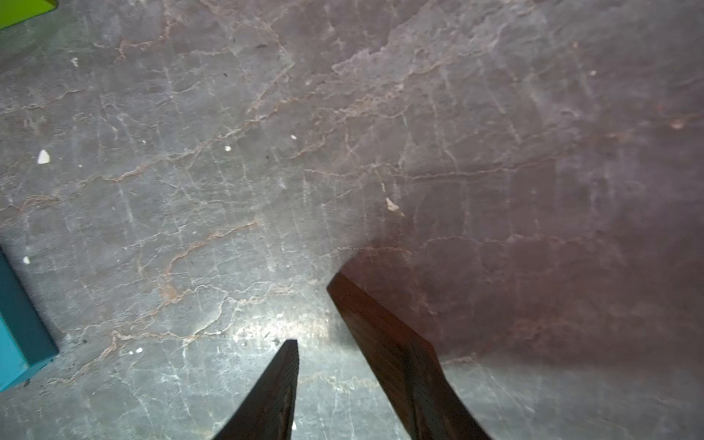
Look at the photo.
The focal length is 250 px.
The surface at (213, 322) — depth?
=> About 0.142 meters.
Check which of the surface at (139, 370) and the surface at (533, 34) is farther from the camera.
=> The surface at (139, 370).
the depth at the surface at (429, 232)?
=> About 0.125 meters.
